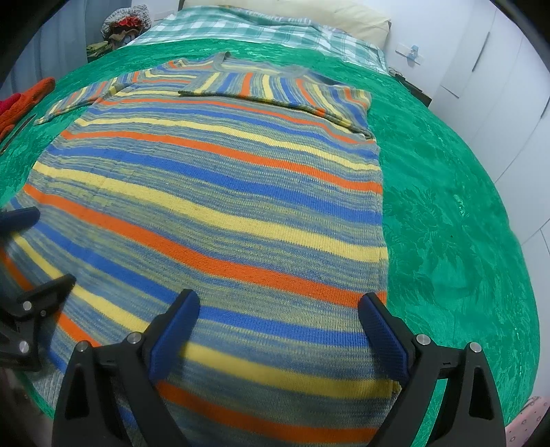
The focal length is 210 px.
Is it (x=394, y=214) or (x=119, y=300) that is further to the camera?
(x=394, y=214)

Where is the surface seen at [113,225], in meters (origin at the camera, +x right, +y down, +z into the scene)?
(-0.096, -0.005, 0.098)

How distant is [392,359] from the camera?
66 millimetres

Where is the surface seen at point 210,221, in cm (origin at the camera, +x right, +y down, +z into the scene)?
(-3.6, -0.7, 11.2)

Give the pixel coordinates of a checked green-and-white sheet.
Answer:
(240, 27)

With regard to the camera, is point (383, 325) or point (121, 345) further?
point (383, 325)

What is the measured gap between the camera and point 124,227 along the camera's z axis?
99mm

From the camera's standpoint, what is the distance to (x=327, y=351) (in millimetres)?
85

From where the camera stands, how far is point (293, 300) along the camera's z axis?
9.7 centimetres

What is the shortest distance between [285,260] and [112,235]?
0.099m

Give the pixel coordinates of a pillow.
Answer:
(309, 10)

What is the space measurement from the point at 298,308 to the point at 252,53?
583 mm

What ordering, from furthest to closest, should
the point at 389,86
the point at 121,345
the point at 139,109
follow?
the point at 389,86
the point at 139,109
the point at 121,345

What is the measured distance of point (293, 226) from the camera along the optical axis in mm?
119

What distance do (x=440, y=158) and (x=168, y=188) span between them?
32.2 centimetres

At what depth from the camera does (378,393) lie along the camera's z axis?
0.074m

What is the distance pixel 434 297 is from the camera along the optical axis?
111 mm

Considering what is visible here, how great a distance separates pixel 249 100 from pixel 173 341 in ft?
0.766

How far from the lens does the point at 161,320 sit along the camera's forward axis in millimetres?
73
